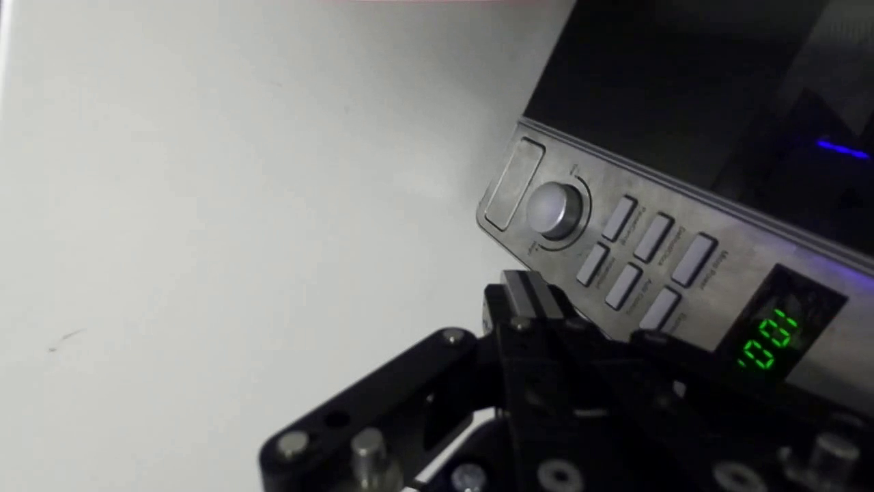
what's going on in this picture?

a black gripper is reaching in near the silver control panel of a microwave that sits on a plain white surface.

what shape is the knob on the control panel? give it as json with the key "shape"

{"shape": "round"}

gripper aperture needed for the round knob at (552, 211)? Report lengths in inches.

Just about 1.3 in.

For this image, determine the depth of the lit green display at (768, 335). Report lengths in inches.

The camera is 6.9 in from the lit green display at (768, 335).

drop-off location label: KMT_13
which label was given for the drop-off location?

it's KMT_13

